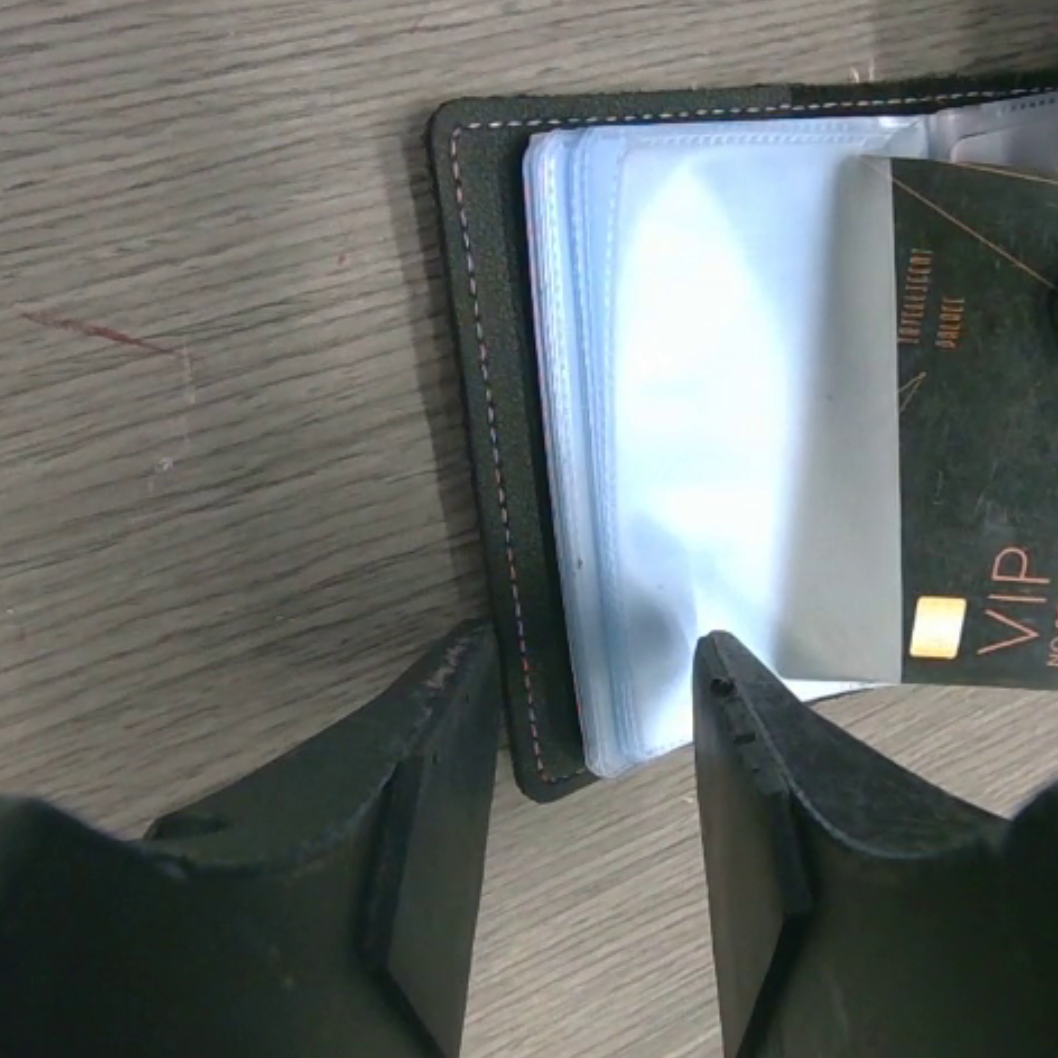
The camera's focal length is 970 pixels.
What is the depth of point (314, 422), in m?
0.133
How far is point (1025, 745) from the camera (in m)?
0.206
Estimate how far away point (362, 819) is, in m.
0.075
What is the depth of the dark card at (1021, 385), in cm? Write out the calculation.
Physical size ~ 8.8 cm
Endpoints: (1017, 173), (1029, 686)
Apparent size = sqrt((1029 - 1017)**2 + (686 - 173)**2) = 513 px
Distance from the camera = focal length * physical size / apparent size = 970 * 8.8 / 513 = 16.6 cm
